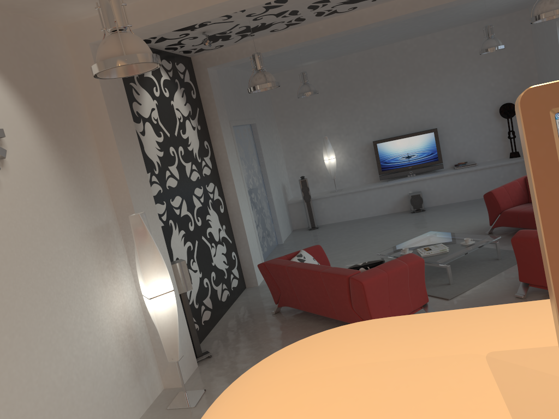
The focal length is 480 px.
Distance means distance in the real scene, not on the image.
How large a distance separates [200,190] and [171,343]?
101 inches

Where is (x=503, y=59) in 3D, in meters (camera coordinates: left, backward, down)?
(-4.55, -9.86, -3.06)

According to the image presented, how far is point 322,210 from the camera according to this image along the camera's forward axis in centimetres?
1072

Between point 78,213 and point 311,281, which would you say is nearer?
point 78,213

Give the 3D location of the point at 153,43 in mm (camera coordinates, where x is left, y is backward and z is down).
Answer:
(1465, -5611, -1920)

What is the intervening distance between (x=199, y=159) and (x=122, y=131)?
2129 mm

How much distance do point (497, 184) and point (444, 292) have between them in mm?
5135

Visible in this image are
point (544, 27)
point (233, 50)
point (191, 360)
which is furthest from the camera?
point (544, 27)

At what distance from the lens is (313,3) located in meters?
5.41

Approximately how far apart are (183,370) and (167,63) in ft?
12.2

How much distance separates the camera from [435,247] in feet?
20.5

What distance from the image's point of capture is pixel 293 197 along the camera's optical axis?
11.4 meters

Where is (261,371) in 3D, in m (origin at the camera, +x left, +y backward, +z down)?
(0.04, -1.10, 0.37)

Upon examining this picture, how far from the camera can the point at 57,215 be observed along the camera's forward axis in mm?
3764

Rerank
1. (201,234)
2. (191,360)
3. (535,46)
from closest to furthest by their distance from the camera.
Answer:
(191,360) < (201,234) < (535,46)

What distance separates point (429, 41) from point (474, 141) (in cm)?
230

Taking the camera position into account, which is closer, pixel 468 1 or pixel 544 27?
pixel 468 1

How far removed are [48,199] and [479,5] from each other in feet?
24.2

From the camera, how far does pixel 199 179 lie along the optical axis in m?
6.46

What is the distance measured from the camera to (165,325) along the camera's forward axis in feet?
13.9

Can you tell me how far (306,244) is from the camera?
9313 millimetres

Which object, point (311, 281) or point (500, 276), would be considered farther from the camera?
point (500, 276)

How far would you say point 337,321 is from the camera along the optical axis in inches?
214
